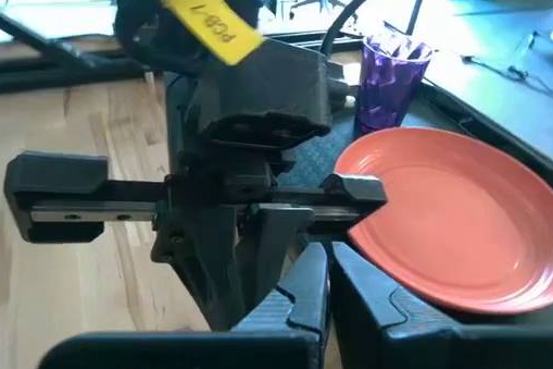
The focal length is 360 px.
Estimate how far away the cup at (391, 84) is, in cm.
46.9
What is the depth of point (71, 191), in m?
0.136
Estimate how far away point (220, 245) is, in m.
0.159
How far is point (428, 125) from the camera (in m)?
0.536
